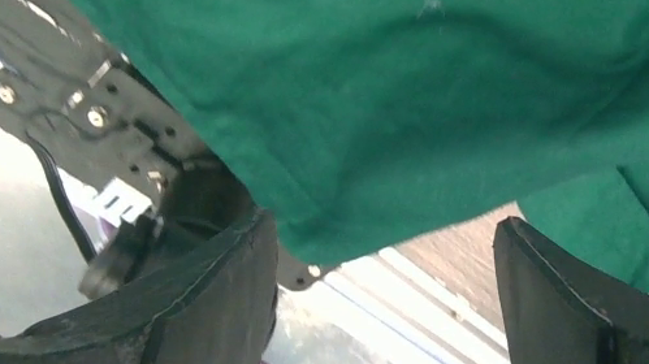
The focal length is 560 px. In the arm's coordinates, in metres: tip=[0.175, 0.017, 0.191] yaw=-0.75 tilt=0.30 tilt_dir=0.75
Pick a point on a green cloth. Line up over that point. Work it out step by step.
Green cloth: pixel (602, 29)
Going straight down, the gripper lands at: (380, 6)
Error right in the picture ≈ 0.121 m
Error up in the picture ≈ -0.011 m
Picture right, in the arm's axes = (cos(yaw), sin(yaw)) = (cos(-0.75), sin(-0.75)) = (0.732, -0.682)
Picture up, in the arm's axes = (-sin(yaw), cos(yaw)) = (0.682, 0.732)
Move = error right · picture right + error up · picture up = 0.121 · (0.732, -0.682) + (-0.011) · (0.682, 0.732) = (0.081, -0.091) m
Target = tip + move = (0.175, 0.017) + (0.081, -0.091) = (0.256, -0.074) m
Distance to move = √(0.081² + (-0.091)²) = 0.122 m
Lined up before moving (within 0.02 m)? 0.122 ≥ 0.02, so no
